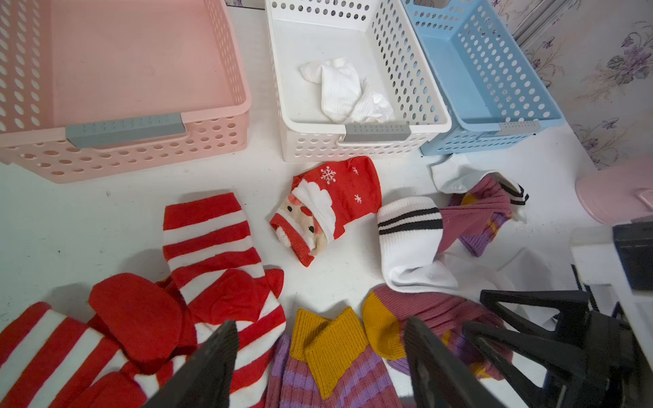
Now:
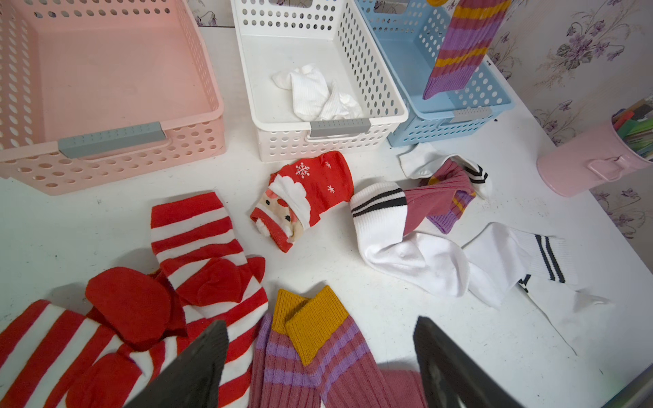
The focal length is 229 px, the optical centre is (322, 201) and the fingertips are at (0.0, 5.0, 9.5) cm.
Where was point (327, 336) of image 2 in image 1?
[347, 364]
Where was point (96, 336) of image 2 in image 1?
[98, 350]
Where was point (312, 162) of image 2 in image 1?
[338, 167]
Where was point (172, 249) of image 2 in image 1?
[185, 255]
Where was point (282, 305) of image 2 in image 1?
[301, 328]
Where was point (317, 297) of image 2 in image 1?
[338, 320]
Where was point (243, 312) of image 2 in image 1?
[259, 332]
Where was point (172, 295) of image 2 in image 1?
[183, 309]
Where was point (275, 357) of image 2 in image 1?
[292, 387]
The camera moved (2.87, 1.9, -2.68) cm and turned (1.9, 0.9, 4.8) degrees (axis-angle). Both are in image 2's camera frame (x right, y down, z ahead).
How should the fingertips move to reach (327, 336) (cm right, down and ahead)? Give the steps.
Match in image 1: (347, 364)
Lens distortion: small
With the camera's turn undone = (347, 364) rotated by (-1.9, -0.9, -4.8) degrees = (358, 373)
Shift in y = 373 - 336 = 37 px
Pixels from centre = 373 - 201 = 172 px
Depth = (focal length · move down - pixels from centre · move ahead) / shift = (229 · 1.9 - 172 · (-2.68)) / 37 = (435.1 - (-460.96)) / 37 = 896.06 / 37 = 24.2 cm
Right of the camera ≈ 0.6 cm
Down from the camera ≈ 13.4 cm
Offset = (right, down, depth) - fingertips = (0.6, 13.4, 24.2) - (0.0, 5.0, 9.5) = (0.6, 8.4, 14.7) cm
Between the fingers? no
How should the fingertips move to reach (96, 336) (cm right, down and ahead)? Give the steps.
Match in image 1: (98, 350)
Lens distortion: small
With the camera's turn undone = (98, 350) rotated by (-1.9, -0.9, -4.8) degrees = (99, 383)
Shift in y = 383 - 336 = 47 px
Pixels from centre = 383 - 201 = 182 px
Depth = (focal length · move down - pixels from centre · move ahead) / shift = (229 · 1.9 - 182 · (-2.68)) / 47 = (435.1 - (-487.76)) / 47 = 922.86 / 47 = 19.6 cm
Right of the camera ≈ -19.4 cm
Down from the camera ≈ 10.9 cm
Offset = (right, down, depth) - fingertips = (-19.4, 10.9, 19.6) - (0.0, 5.0, 9.5) = (-19.4, 5.9, 10.1) cm
Between the fingers? no
